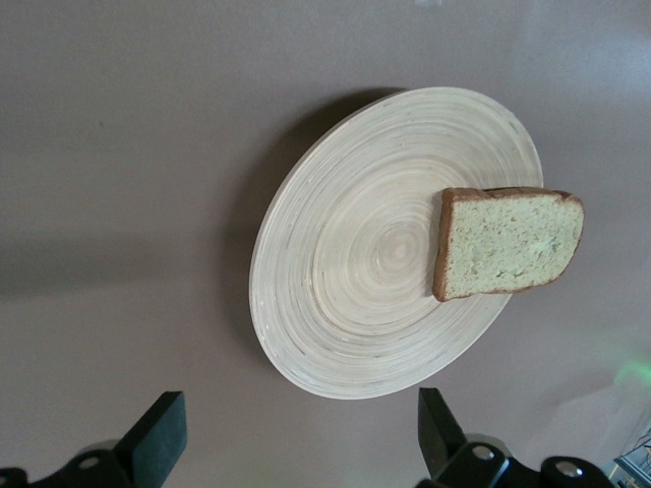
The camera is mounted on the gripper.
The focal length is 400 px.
**Question:** Which way should the gripper move sideways to line up with the plate @ [351, 324], left or right?
**Answer:** right

**Question:** For the plate @ [351, 324] to reach the location of the bread @ [507, 239], what distances along the camera's left/right, up/down and forward/back are needed? In mm, please. Positive means left and down and forward.
**Answer:** -150, -84, -8

